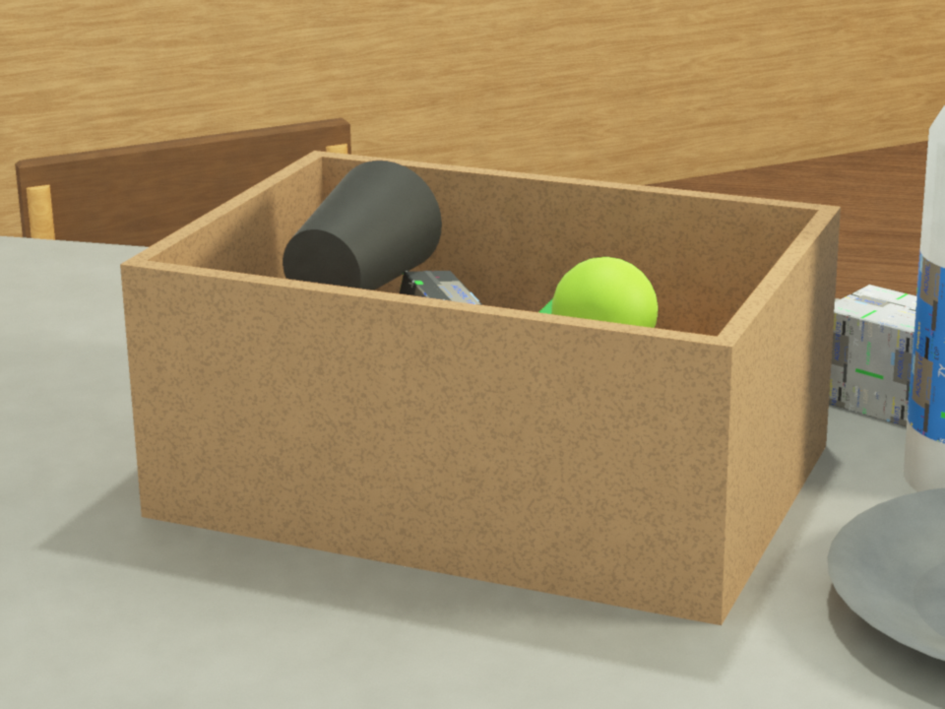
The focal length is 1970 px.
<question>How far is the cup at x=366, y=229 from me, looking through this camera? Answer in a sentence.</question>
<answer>The distance between the lens and the cup at x=366, y=229 is 1.23 metres.</answer>
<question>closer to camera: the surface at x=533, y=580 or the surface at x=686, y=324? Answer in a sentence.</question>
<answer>The surface at x=533, y=580 and the surface at x=686, y=324 differ in depth, and the closer of them is the surface at x=533, y=580.</answer>
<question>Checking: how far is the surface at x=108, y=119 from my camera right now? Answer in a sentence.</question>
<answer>Seen from the camera, the surface at x=108, y=119 lies at a depth of 4.41 metres.</answer>
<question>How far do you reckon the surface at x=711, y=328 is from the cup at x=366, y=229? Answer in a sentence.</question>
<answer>The distance of the surface at x=711, y=328 from the cup at x=366, y=229 is about 0.25 metres.</answer>
